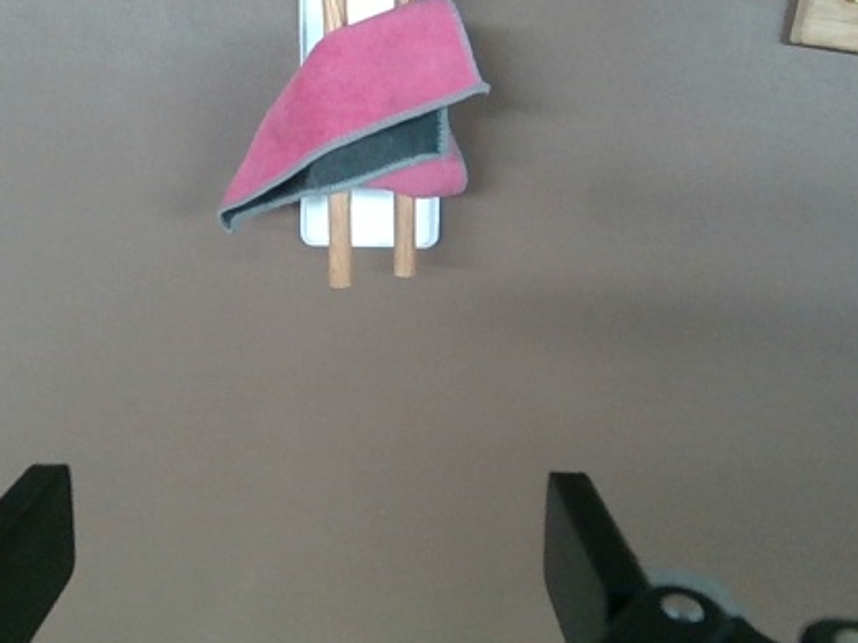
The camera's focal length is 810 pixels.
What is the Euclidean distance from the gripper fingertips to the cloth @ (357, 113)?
Close to 33.2 cm.

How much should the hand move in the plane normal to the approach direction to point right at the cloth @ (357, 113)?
Move the gripper 0.6 cm to the right and 9.3 cm up.

